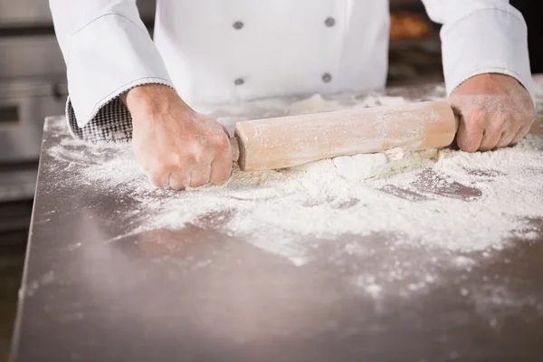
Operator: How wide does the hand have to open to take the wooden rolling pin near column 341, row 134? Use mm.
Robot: roughly 53 mm
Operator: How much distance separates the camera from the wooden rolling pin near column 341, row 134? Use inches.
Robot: roughly 42.1 in
